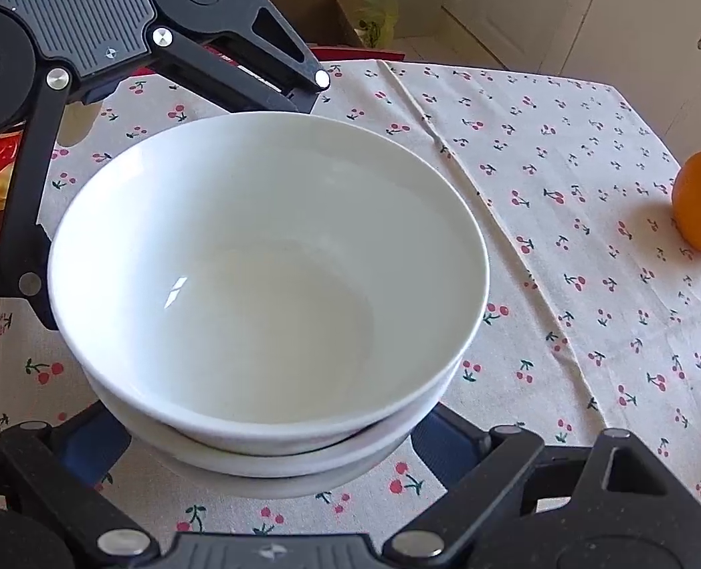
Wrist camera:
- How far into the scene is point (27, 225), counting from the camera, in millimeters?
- About 119 mm from the camera.
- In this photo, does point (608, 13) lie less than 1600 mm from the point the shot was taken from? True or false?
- true
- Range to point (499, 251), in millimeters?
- About 298 mm.
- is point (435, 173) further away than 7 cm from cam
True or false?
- true
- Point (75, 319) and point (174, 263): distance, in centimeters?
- Close to 5.2 cm.
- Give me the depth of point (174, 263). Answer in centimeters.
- Point (174, 263) sits about 14.1 cm away.
